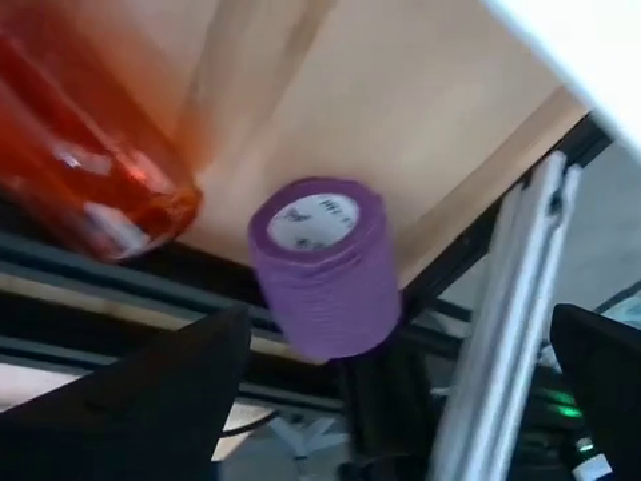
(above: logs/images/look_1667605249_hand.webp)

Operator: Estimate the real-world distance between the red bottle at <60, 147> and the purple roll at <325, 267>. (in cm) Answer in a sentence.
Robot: I'd say 7.7 centimeters.
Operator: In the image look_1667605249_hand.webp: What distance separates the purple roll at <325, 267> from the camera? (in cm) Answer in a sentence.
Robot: It's 12.6 centimeters away.
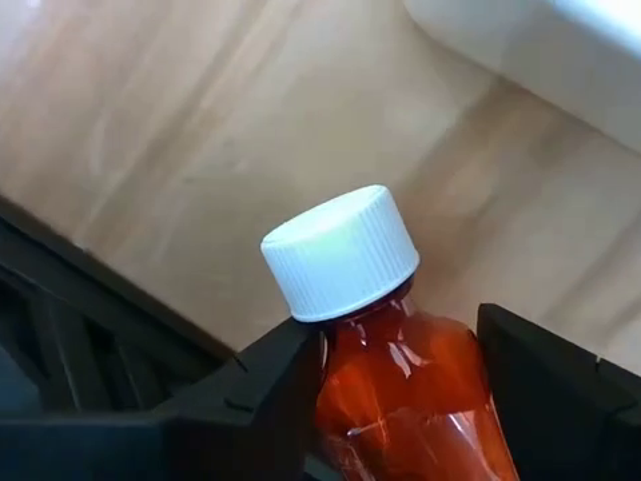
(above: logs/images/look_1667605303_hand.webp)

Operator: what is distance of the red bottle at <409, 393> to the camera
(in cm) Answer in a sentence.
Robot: The red bottle at <409, 393> sits about 8.7 centimeters away.
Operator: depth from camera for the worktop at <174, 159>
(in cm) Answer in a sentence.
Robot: The depth is 11.8 centimeters.
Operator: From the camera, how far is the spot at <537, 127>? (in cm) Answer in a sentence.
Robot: It's 10.8 centimeters away.
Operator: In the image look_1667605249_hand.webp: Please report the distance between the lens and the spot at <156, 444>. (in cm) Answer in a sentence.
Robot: The depth is 7.1 centimeters.
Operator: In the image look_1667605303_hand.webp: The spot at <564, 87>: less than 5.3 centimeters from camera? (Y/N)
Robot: N.
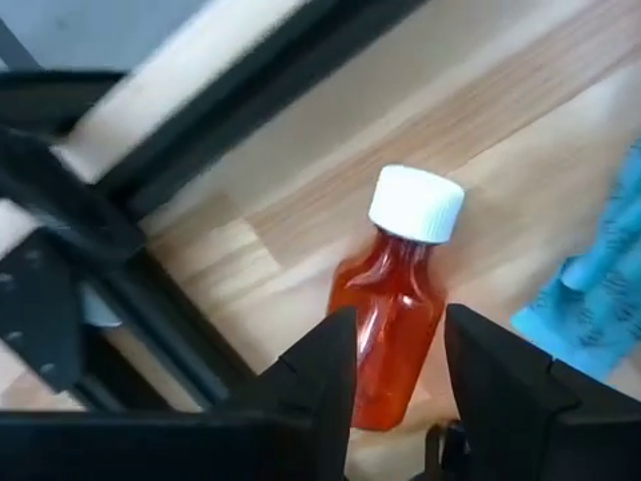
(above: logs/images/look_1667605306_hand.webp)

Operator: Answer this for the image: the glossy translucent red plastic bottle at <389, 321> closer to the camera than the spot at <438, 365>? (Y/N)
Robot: Y.
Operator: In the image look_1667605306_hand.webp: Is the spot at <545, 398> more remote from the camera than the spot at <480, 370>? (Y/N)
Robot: N.
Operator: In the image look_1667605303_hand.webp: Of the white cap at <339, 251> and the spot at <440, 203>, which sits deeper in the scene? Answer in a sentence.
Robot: The spot at <440, 203> is further.
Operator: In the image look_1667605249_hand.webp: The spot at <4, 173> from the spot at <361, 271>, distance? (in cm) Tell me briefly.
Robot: Approximately 10.1 centimeters.
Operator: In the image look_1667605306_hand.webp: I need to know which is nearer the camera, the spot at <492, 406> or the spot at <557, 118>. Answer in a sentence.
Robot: The spot at <492, 406> is in front.
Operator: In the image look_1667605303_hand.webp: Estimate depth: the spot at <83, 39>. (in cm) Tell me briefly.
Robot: Roughly 10.8 centimeters.
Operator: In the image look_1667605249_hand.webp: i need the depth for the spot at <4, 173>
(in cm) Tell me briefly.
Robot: Somewhere near 12.5 centimeters.
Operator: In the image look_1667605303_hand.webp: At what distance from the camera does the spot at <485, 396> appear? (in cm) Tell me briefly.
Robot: Around 9.0 centimeters.
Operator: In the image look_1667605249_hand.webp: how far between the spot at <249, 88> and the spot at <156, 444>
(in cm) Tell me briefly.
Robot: Close to 9.8 centimeters.
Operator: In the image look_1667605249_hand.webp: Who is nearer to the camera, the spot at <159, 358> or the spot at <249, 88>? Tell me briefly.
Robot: The spot at <159, 358>.
